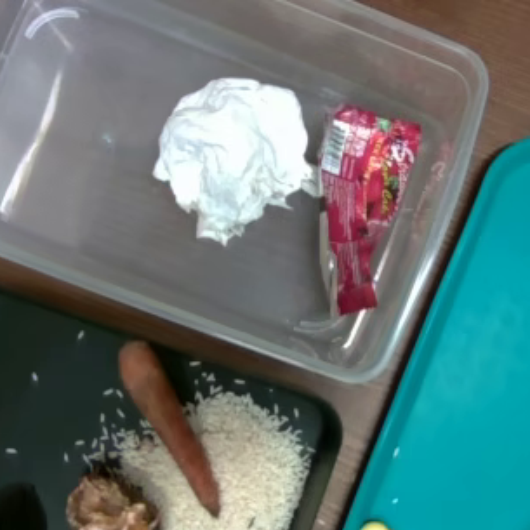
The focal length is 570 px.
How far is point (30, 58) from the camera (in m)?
0.381
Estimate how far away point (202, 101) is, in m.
0.332
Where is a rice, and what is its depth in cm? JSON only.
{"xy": [251, 443], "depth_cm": 38.4}
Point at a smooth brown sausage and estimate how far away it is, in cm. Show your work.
Location: (143, 372)
Opposite edges: (127, 345), (216, 516)
Size in pixels = √((216 - 127)² + (516 - 345)²) = 193 px
Real size ≈ 12.6 cm
Distance from the camera = focal length · real size / size in pixels = 570 · 12.6 / 193 = 37.2 cm
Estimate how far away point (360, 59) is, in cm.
34.9
